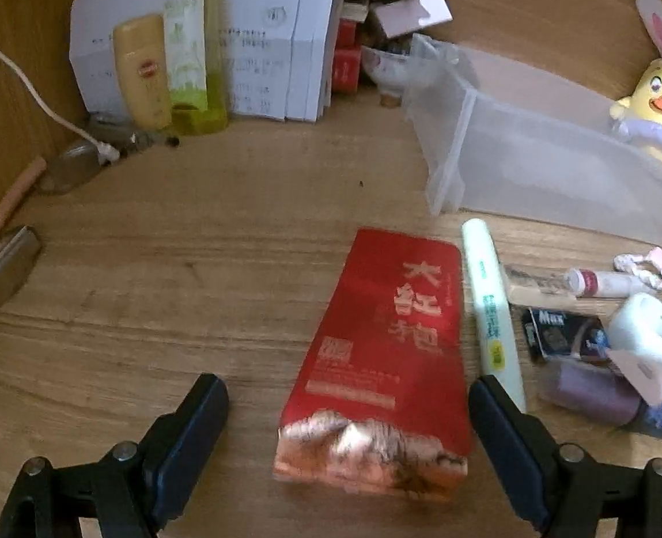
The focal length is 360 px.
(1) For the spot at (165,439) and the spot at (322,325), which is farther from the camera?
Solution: The more distant is the spot at (322,325).
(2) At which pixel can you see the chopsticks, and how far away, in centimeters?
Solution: The camera can't see the chopsticks from here.
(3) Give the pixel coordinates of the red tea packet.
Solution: (382,351)
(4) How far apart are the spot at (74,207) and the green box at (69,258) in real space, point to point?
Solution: I don't see the green box anywhere in the frame.
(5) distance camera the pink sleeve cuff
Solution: The camera can't see the pink sleeve cuff from here.
